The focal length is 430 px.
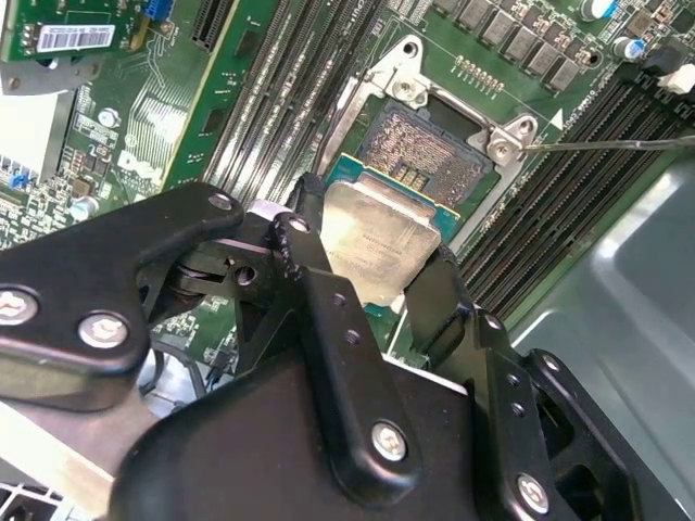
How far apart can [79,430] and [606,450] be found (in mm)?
98

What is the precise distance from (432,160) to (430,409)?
12.0 cm

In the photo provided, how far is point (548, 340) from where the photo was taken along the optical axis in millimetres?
199

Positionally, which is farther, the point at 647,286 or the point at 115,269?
the point at 647,286

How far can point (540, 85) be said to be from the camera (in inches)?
6.51

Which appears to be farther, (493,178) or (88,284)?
(493,178)

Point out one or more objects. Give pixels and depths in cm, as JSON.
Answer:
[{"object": "cpu", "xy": [381, 233], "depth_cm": 14.3}]

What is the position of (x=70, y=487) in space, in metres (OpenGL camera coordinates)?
(-0.035, -0.029, -0.055)

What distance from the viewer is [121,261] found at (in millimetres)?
72

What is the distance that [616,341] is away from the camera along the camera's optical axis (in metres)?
0.167

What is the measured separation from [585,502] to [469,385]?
0.032m

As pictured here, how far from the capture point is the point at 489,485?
2.62 inches

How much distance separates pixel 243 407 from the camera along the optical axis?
0.063 meters

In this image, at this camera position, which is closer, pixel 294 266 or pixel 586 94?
pixel 294 266

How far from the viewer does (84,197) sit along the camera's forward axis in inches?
7.56

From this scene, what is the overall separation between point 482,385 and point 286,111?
0.129 meters

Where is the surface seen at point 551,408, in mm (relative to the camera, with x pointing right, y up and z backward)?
(50, -36, -104)

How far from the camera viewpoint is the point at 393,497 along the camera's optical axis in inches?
2.27
